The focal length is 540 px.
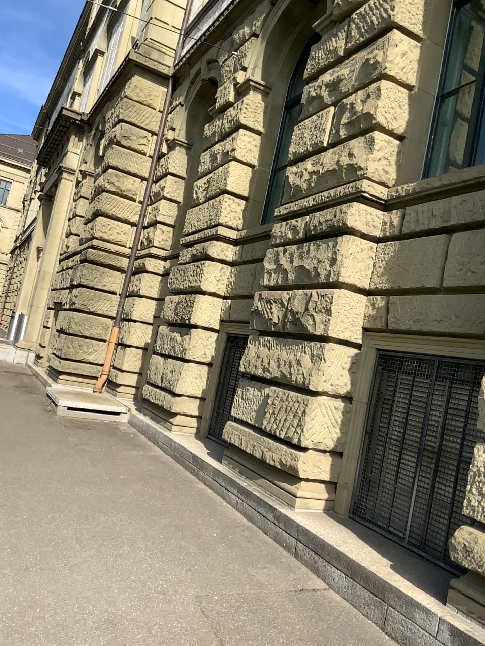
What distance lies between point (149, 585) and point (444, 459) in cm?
238

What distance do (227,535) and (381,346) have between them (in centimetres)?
211

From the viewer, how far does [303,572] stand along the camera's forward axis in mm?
3918

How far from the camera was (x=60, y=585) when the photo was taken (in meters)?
3.15

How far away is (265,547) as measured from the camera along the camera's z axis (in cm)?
421

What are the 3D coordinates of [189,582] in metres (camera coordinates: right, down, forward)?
(-0.34, 1.72, 3.47)

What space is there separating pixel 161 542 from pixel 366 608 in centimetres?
148

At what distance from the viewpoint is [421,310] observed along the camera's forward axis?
4445mm

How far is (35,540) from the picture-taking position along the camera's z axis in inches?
144

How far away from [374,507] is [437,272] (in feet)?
6.98

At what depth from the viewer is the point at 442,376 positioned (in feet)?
14.2

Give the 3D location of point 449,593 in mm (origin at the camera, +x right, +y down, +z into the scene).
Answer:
(1245, 1659, 3223)

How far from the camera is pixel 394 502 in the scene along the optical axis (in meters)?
4.56

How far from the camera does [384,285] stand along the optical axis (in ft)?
16.2

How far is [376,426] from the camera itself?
4.98 meters

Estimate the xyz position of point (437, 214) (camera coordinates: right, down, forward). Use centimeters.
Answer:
(163, -85, 450)
